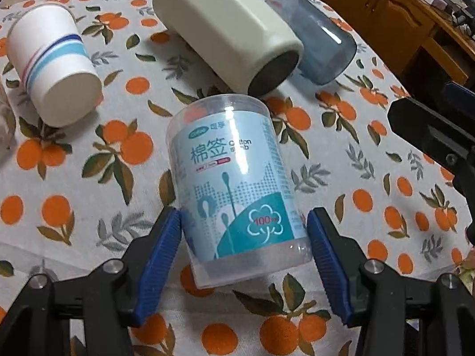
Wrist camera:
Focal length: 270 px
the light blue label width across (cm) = 5
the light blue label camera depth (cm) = 10
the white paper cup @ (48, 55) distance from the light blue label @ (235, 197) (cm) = 15
